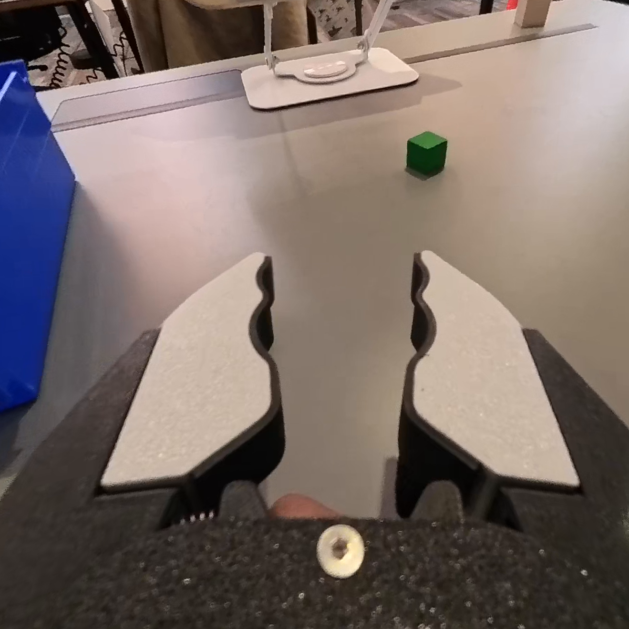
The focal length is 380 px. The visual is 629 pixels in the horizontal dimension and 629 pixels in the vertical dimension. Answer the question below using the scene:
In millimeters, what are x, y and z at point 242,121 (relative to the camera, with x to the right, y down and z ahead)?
(-83, -231, 447)

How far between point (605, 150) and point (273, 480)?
38.5 cm

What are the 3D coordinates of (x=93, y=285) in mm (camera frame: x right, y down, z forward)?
(-155, -23, 288)

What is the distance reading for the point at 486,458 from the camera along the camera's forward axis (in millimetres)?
63

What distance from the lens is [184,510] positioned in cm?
6.7

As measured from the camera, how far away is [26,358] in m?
0.228

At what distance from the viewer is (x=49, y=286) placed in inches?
10.97

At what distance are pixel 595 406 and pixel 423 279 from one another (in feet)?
0.170

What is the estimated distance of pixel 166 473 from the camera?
66mm

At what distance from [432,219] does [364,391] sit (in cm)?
15.5

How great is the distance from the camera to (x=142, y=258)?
0.302m

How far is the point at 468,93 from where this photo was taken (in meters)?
0.428

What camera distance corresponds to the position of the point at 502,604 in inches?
1.79

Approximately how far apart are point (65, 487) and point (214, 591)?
32mm

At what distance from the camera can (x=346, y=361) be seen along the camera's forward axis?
21.8 cm

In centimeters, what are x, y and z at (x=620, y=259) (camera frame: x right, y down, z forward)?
(20.3, -3.7, 23.4)
